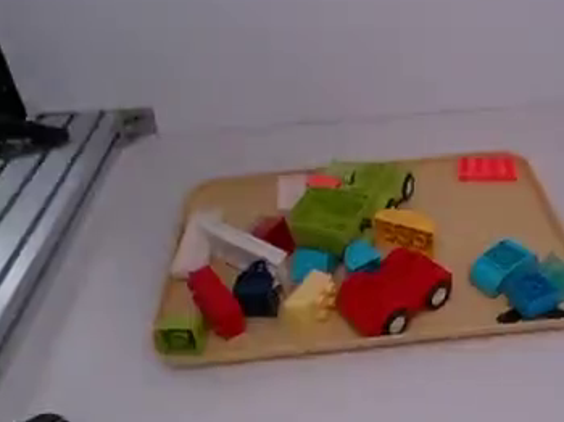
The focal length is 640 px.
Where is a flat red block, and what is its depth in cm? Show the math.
Pixel: (487, 166)
Opposite edges: (458, 168), (516, 168)
Span in the image = 516 - 458 = 58 px
Real span ≈ 6.4 cm
Depth = focal length * real span / span in the image = 640 * 6.4 / 58 = 70.6 cm
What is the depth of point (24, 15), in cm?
73.3
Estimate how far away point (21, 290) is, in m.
0.553
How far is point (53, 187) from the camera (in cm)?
67.4
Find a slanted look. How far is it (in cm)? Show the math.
Pixel: (405, 229)
Opposite edges: (372, 222), (434, 236)
Span in the image = sqrt((434 - 372)^2 + (236 - 222)^2) = 64 px
Real span ≈ 6.1 cm
Depth = focal length * real span / span in the image = 640 * 6.1 / 64 = 61.0 cm
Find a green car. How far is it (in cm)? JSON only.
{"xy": [374, 184], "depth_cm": 65.7}
